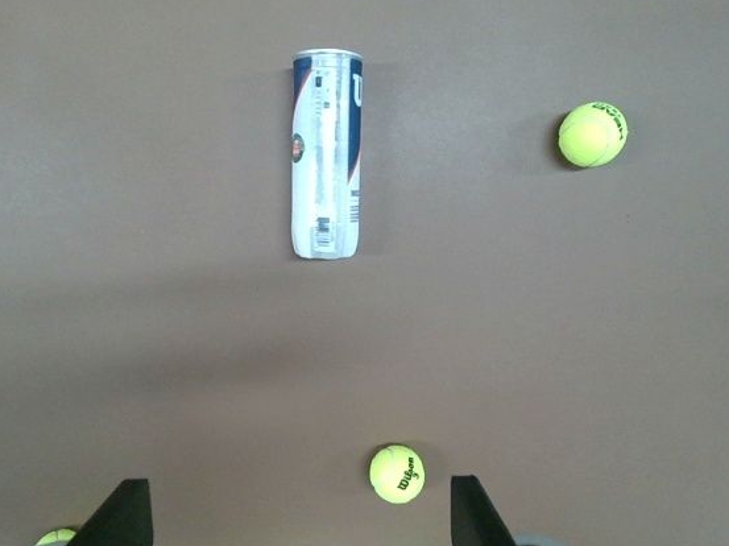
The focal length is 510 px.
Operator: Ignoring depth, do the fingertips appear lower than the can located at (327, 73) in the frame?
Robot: yes
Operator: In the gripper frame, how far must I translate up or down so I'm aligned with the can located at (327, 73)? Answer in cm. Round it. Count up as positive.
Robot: 24
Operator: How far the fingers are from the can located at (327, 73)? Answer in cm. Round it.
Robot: 44
